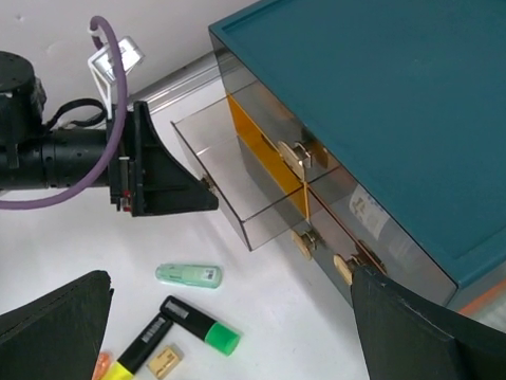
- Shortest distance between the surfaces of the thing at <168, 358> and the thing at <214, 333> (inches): 1.0
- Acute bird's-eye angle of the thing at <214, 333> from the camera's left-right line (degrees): 33
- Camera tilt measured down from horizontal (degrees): 53
